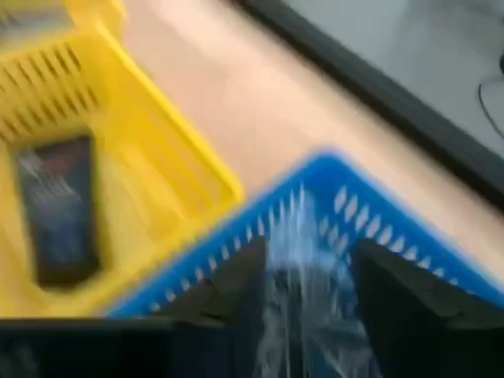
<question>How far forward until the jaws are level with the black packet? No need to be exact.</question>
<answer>The black packet is 4 in ahead.</answer>
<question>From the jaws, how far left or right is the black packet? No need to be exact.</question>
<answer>It's 6 in to the left.</answer>
